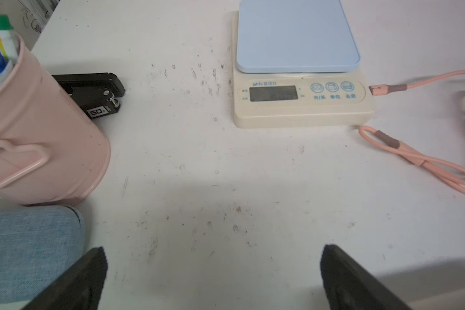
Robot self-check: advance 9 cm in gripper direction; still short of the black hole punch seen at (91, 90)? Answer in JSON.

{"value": true}

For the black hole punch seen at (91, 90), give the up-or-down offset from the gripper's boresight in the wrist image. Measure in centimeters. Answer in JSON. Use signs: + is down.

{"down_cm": -1.7}

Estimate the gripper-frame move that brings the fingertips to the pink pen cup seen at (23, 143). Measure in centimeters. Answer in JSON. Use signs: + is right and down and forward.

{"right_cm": -12.0, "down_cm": -2.0, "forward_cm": 5.8}

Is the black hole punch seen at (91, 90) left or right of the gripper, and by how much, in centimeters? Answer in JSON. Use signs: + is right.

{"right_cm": -13.7}

